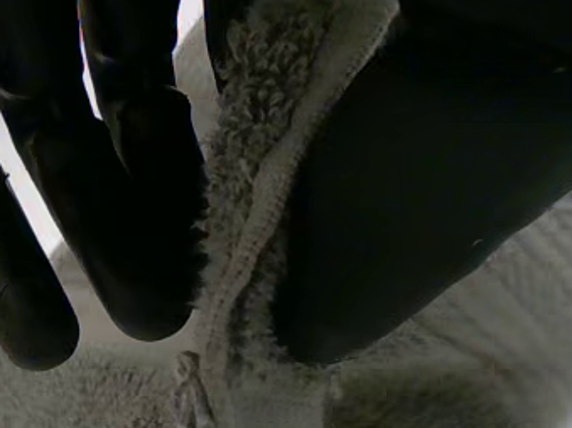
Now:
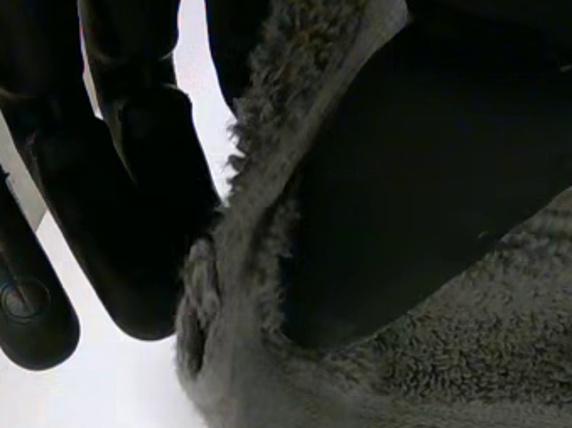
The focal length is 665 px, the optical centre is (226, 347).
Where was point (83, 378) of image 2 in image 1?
out of view
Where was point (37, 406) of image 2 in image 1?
out of view
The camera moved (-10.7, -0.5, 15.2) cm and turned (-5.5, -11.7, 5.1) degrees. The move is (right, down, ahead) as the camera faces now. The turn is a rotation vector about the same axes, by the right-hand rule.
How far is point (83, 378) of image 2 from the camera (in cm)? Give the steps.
In image 1: out of view, so can't triangulate
Depth by eye ≈ 37.6 cm
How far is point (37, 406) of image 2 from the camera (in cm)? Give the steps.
In image 1: out of view, so can't triangulate
Depth by eye ≈ 40.6 cm
